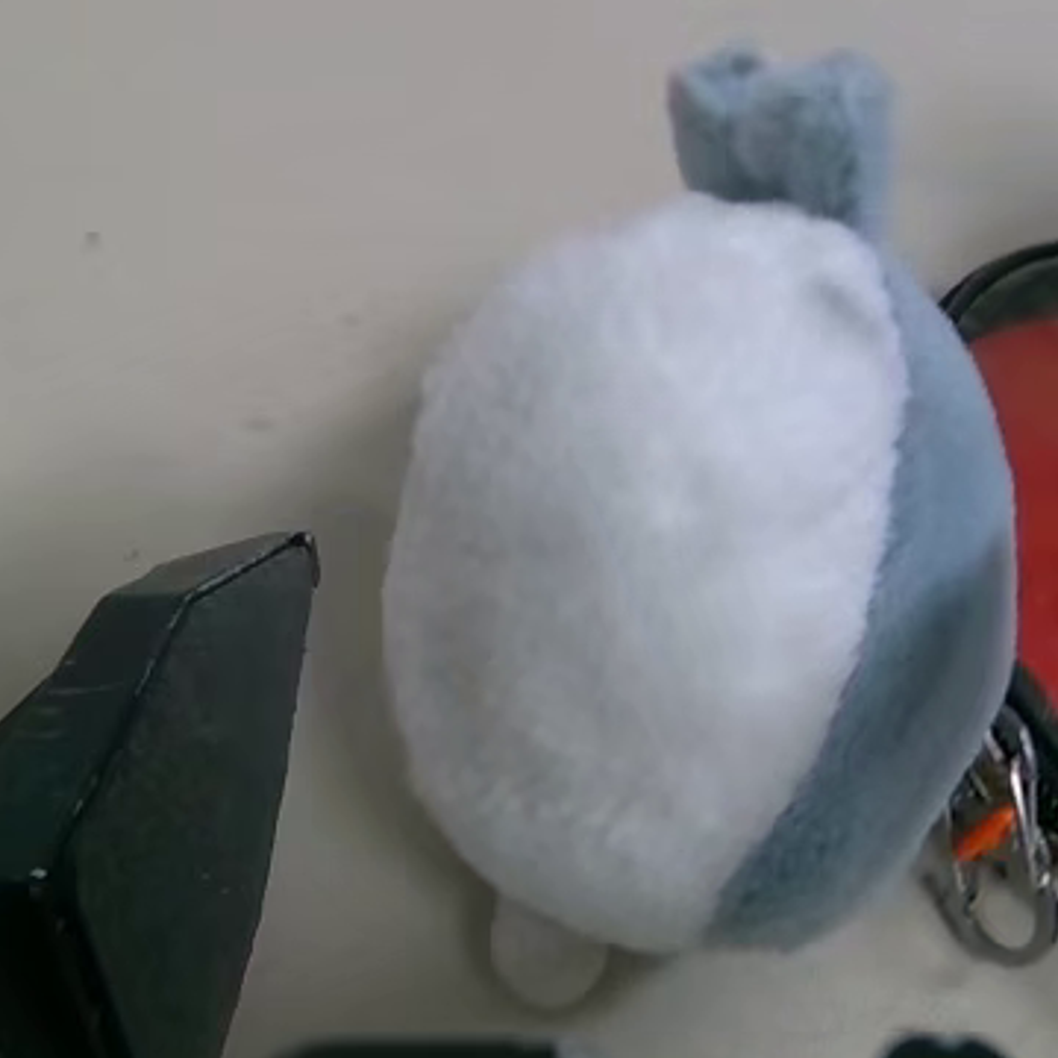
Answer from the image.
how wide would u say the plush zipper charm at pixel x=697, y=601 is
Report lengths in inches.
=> 2.5 inches
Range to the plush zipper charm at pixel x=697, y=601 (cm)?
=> 9.8 centimeters
